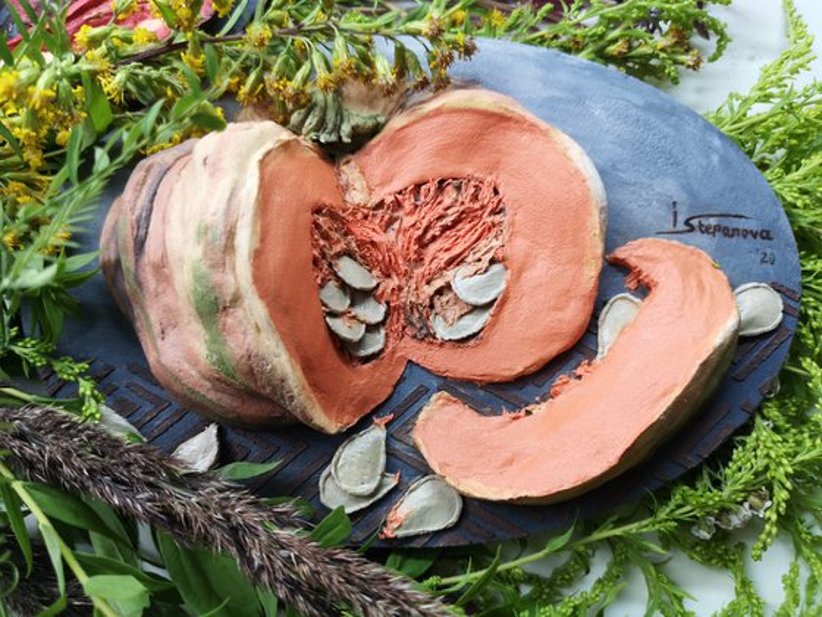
Prompt: Could you tell me the width of the pumpkin seed located at (x=423, y=509)?
Response: 1.6 centimeters, roughly.

Prompt: Estimate the distance between the camera and the pumpkin seed located at (x=423, y=509).
Response: Roughly 42.6 centimeters.

Prompt: Okay, and how long is the whole pumpkin half?
Response: Probably 14.5 centimeters.

Prompt: What's the real length of the pumpkin seed located at (x=423, y=509), longest dimension?
Response: Roughly 2.5 centimeters.

Prompt: how far is the dark blue oval plaque located at (x=642, y=200) from the pumpkin wedge slice located at (x=602, y=397) in real life
Response: Straight line: 6.2 centimeters.

Prompt: How far is the pumpkin wedge slice from where the picture was taken?
Response: The pumpkin wedge slice sits about 41.3 centimeters away.

